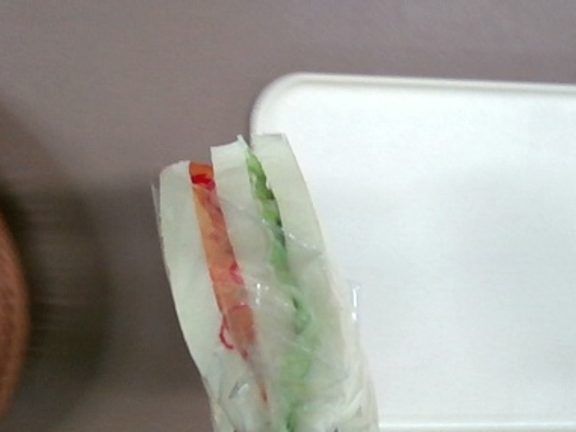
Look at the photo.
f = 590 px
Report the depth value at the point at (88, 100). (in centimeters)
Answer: approx. 39.4 centimeters
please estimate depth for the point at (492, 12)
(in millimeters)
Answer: approx. 368 millimeters
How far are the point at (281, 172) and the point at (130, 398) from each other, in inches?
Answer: approx. 12.9 inches
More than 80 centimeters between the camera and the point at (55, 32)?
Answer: no
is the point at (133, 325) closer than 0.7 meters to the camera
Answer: yes
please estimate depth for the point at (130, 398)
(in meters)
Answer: approx. 0.440 meters
